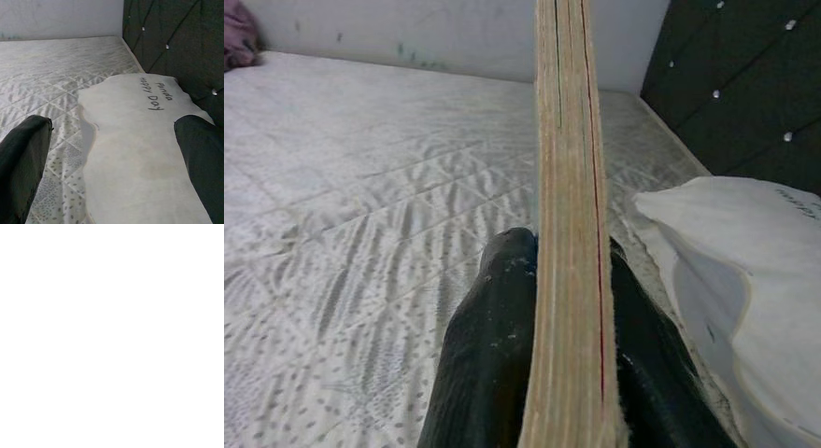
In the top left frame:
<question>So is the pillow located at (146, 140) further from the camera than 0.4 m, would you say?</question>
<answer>No.</answer>
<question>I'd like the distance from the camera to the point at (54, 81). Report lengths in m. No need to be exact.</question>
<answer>0.82 m.</answer>
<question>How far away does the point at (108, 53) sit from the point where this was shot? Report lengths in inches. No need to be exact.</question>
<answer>41 in.</answer>
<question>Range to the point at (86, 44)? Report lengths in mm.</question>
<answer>1148 mm.</answer>
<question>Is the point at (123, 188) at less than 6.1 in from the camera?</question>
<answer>No.</answer>
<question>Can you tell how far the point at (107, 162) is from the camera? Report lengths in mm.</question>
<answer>345 mm.</answer>
